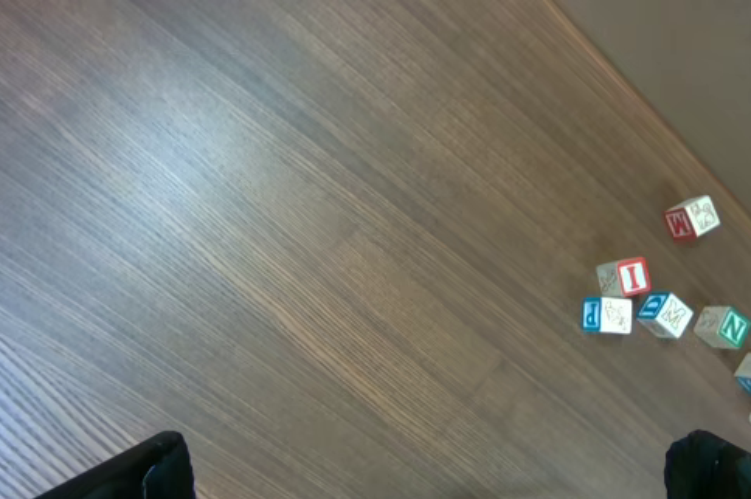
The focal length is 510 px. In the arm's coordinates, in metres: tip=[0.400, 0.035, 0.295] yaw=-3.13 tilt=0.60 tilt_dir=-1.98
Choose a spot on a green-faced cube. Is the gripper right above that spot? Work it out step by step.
Green-faced cube: pixel (722, 327)
Where the gripper would land: (330, 355)
Error right in the picture ≈ 0.350 m
Error up in the picture ≈ 0.023 m
Picture right, in the arm's axes = (cos(yaw), sin(yaw)) = (cos(-3.13), sin(-3.13)) = (-1.000, -0.012)
Picture up, in the arm's axes = (-sin(yaw), cos(yaw)) = (0.012, -1.000)
Move = error right × picture right + error up × picture up = 0.350 × (-1.000, -0.012) + 0.023 × (0.012, -1.000) = (-0.350, -0.027) m
New position = tip + move = (0.400, 0.035) + (-0.350, -0.027) = (0.050, 0.008) m
Length of the move = √((-0.350)² + (-0.027)²) = 0.351 m
Lined up (within 0.02 m)? 0.351 ≥ 0.02, so no
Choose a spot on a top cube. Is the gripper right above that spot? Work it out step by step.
Top cube: pixel (691, 217)
Where the gripper would land: (330, 355)
Error right in the picture ≈ 0.318 m
Error up in the picture ≈ 0.123 m
Picture right, in the arm's axes = (cos(yaw), sin(yaw)) = (cos(-3.13), sin(-3.13)) = (-1.000, -0.012)
Picture up, in the arm's axes = (-sin(yaw), cos(yaw)) = (0.012, -1.000)
Move = error right × picture right + error up × picture up = 0.318 × (-1.000, -0.012) + 0.123 × (0.012, -1.000) = (-0.317, -0.127) m
New position = tip + move = (0.400, 0.035) + (-0.317, -0.127) = (0.083, -0.092) m
Length of the move = √((-0.317)² + (-0.127)²) = 0.341 m
Lined up (within 0.02 m)? 0.341 ≥ 0.02, so no
